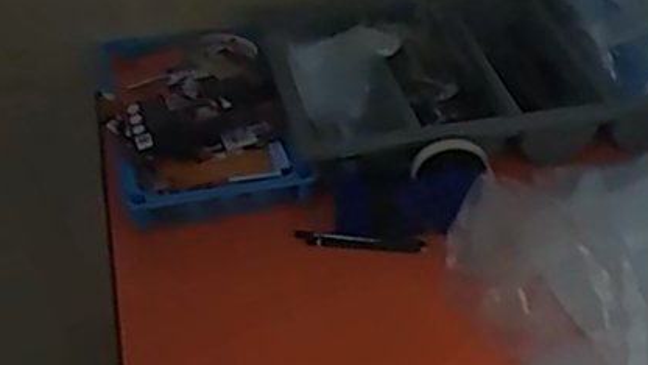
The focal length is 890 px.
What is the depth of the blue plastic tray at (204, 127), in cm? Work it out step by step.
Edges: (98, 123), (276, 90)
True size ≈ 20.9 cm
Apparent size = sqrt((276 - 98)^2 + (123 - 90)^2) = 181 px
Distance = focal length * true size / apparent size = 890 * 20.9 / 181 = 102.8 cm
